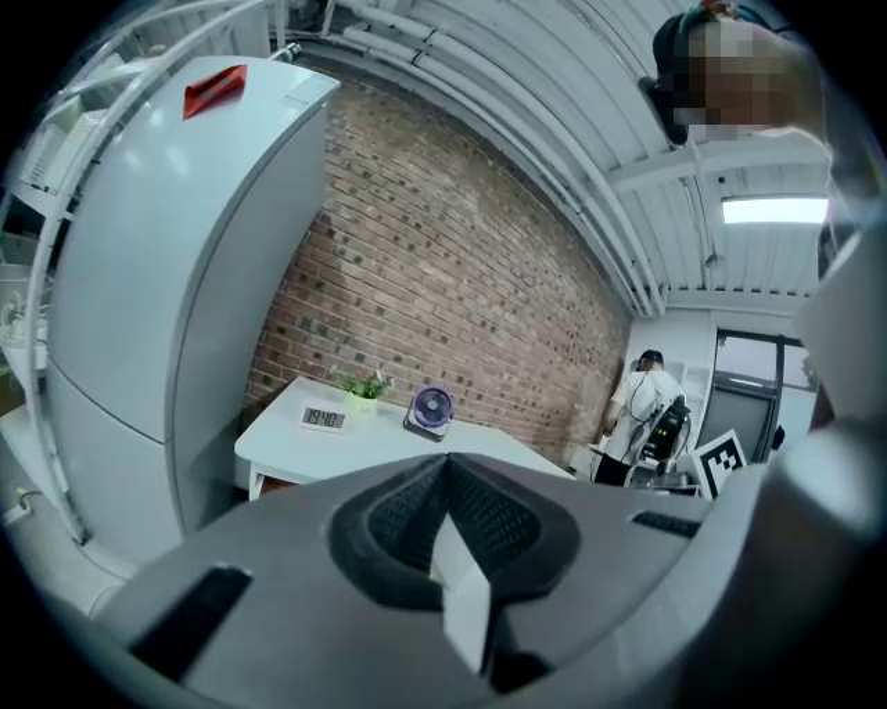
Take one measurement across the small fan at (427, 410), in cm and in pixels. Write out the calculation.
Real span ≈ 14.9 cm
Edge pixels: (412, 403), (449, 421)
Span in the image = √((449 - 412)² + (421 - 403)²) = 41 px
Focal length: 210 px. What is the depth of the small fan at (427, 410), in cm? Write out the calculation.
Depth = focal length × real span / span in the image = 210 × 14.9 / 41 = 76.3 cm
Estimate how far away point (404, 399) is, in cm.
102.5
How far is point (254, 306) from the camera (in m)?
0.52
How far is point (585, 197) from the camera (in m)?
1.12
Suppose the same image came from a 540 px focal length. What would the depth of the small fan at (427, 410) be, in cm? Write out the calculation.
Depth = focal length × real span / span in the image = 540 × 14.9 / 41 = 196.2 cm
